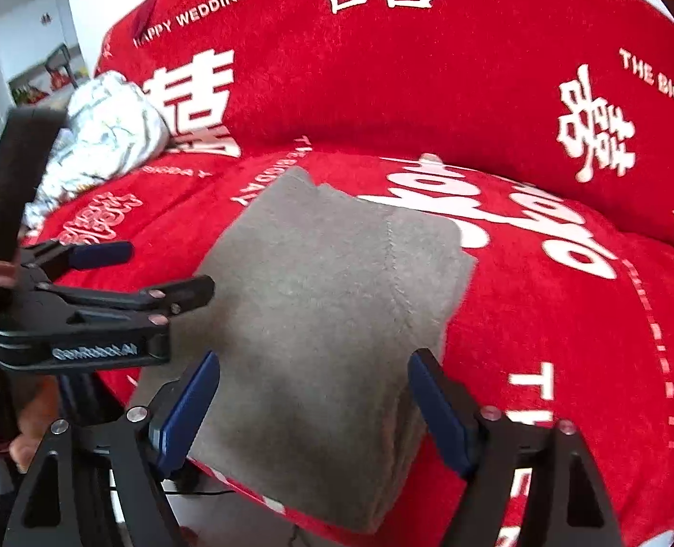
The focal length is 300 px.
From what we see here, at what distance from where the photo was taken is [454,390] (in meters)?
0.086

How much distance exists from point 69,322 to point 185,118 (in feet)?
2.372

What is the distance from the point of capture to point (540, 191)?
1.405 feet

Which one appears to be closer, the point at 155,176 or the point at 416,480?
the point at 416,480

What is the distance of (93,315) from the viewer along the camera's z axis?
86 mm

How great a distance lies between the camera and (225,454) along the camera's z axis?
5.62 inches

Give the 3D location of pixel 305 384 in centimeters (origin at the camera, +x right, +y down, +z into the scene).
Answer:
(-1.7, 6.2, 15.7)

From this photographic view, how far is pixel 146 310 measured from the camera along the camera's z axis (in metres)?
0.112

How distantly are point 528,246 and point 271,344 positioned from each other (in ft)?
0.971

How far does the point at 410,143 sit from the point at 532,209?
0.235 meters

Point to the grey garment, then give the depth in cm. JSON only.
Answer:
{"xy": [330, 313], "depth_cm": 18.4}

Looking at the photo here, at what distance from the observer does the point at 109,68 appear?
2.055 ft

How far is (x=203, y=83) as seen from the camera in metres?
0.552

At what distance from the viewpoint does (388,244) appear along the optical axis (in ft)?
0.740

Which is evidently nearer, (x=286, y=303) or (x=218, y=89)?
(x=286, y=303)

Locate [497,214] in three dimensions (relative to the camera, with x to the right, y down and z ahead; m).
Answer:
(0.213, -0.078, 0.346)

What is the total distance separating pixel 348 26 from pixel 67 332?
57.2 cm

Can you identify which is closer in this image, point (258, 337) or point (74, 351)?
point (74, 351)
